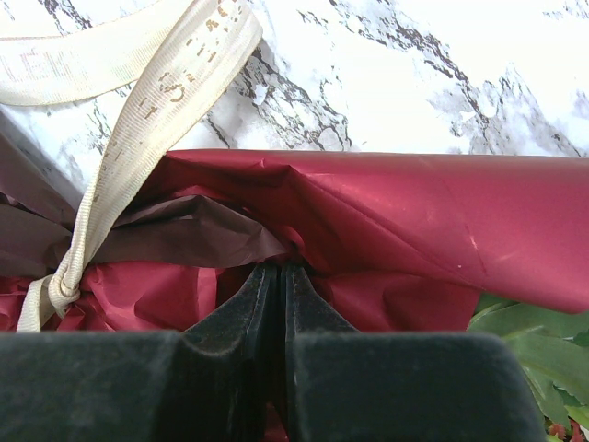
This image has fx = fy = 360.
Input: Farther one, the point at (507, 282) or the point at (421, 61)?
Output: the point at (421, 61)
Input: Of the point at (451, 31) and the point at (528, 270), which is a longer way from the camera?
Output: the point at (451, 31)
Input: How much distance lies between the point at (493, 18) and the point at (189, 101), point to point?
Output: 0.126 meters
